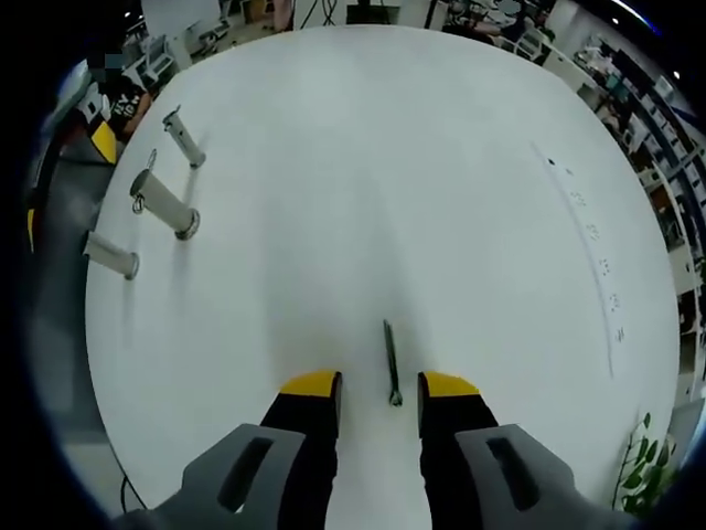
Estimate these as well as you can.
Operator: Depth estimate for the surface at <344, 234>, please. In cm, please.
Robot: 14.8 cm
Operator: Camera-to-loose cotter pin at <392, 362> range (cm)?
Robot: 12.7 cm
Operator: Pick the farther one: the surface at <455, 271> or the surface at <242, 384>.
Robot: the surface at <455, 271>
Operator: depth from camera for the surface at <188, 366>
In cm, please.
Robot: 11.5 cm
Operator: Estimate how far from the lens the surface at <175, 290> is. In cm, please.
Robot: 12.8 cm
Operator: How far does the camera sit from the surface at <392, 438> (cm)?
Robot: 11.4 cm
